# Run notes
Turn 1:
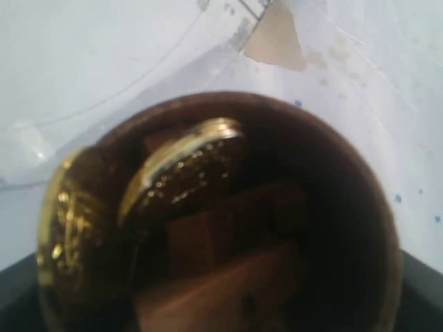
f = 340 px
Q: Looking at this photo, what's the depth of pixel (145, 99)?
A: The photo places pixel (145, 99) at a depth of 44.0 cm.
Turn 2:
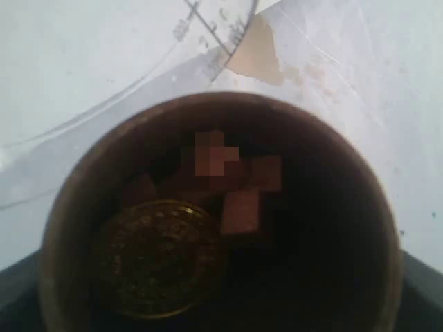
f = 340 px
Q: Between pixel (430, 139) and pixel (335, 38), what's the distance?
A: From pixel (430, 139) to pixel (335, 38) it is 23.5 cm.
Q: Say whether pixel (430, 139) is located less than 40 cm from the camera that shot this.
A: nope
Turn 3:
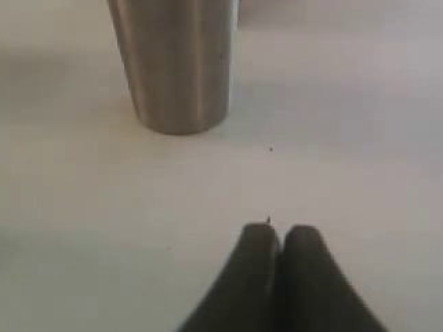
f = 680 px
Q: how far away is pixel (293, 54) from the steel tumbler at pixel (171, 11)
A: The direct distance between the steel tumbler at pixel (171, 11) and pixel (293, 54) works out to 15.7 cm.
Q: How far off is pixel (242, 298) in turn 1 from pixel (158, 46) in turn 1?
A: The straight-line distance between pixel (158, 46) in turn 1 and pixel (242, 298) in turn 1 is 33.4 cm.
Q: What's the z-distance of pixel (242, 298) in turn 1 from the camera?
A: The distance from the camera to pixel (242, 298) in turn 1 is 6.7 cm.
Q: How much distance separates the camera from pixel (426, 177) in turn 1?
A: In camera coordinates, pixel (426, 177) in turn 1 has a depth of 50.7 cm.
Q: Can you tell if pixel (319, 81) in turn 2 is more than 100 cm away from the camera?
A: nope
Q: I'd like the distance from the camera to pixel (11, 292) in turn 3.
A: The range from the camera to pixel (11, 292) in turn 3 is 32.3 cm.
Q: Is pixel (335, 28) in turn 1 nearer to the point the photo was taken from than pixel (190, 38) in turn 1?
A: nope
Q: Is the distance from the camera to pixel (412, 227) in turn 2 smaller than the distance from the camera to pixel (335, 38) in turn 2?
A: yep
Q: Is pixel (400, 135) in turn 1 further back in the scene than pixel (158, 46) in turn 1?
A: yep
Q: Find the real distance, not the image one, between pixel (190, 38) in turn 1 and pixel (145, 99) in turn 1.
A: The 3D distance between pixel (190, 38) in turn 1 and pixel (145, 99) in turn 1 comes to 9.8 cm.
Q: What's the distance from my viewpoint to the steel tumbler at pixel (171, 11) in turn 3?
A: From the lens, the steel tumbler at pixel (171, 11) in turn 3 is about 34.3 cm away.
